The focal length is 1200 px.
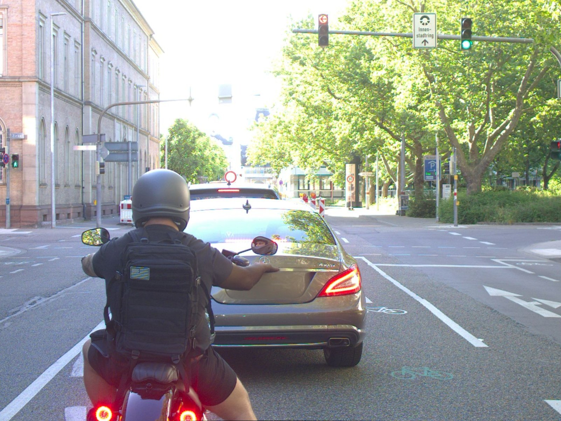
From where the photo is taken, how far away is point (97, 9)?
6057 centimetres

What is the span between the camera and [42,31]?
158ft

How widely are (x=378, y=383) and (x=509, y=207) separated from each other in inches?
1784

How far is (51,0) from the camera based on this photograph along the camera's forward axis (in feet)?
162

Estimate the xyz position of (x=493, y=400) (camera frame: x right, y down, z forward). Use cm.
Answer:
(157, 139, 885)

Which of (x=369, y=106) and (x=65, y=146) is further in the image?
(x=369, y=106)

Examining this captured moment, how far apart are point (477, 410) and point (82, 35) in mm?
50737

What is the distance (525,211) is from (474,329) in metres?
40.8

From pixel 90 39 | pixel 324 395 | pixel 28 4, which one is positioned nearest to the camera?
pixel 324 395

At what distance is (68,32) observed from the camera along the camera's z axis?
5373 centimetres

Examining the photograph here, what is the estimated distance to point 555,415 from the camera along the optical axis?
8332mm

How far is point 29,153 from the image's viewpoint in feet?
158

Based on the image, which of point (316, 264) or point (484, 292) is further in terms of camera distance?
point (484, 292)

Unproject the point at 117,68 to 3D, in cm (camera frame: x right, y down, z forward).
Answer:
(-917, -790, 6751)

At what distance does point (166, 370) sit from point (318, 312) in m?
4.33

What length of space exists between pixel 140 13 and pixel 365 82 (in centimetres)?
1780

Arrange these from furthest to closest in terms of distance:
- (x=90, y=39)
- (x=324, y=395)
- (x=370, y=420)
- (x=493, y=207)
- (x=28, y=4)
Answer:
(x=90, y=39)
(x=493, y=207)
(x=28, y=4)
(x=324, y=395)
(x=370, y=420)

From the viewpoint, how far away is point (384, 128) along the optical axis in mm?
72783

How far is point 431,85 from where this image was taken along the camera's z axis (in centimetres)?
5552

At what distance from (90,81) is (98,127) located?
7.77 ft

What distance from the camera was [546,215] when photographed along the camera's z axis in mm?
52414

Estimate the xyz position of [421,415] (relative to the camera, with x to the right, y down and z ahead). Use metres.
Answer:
(0.98, 1.41, 8.32)

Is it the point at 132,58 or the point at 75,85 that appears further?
the point at 132,58
